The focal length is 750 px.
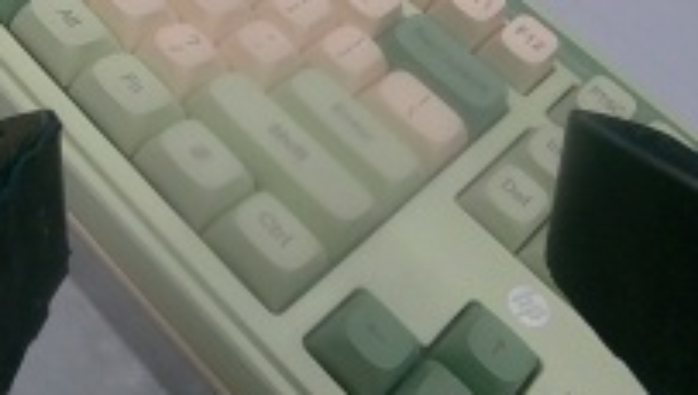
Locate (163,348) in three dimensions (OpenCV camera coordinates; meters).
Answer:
(-0.041, 0.033, 0.163)

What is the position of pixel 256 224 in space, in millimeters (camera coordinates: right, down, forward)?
(-20, 6, 156)

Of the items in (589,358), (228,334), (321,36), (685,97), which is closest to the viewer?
(228,334)

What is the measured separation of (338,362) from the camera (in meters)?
0.151

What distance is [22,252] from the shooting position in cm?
8.3

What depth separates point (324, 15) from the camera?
198 millimetres

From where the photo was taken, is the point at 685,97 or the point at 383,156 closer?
the point at 383,156

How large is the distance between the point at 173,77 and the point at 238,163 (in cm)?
2.8

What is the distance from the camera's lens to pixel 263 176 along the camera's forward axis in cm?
16.8

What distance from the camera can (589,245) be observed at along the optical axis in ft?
0.320

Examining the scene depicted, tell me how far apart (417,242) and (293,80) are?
4.8cm

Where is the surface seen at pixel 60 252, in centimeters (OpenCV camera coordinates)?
(-3.9, 0.7, 9.7)

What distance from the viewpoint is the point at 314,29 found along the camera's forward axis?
0.642 ft

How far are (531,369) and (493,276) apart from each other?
0.075 feet

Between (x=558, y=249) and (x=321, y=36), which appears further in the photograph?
(x=321, y=36)

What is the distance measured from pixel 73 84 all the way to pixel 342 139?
6.4cm

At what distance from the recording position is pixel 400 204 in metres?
0.180

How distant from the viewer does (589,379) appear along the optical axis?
174mm

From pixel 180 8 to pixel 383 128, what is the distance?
0.061 meters

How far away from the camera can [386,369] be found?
0.489 ft

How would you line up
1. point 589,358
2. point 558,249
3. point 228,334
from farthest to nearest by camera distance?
point 589,358
point 228,334
point 558,249

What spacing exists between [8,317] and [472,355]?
4.04 inches

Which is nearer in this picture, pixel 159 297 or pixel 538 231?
pixel 159 297
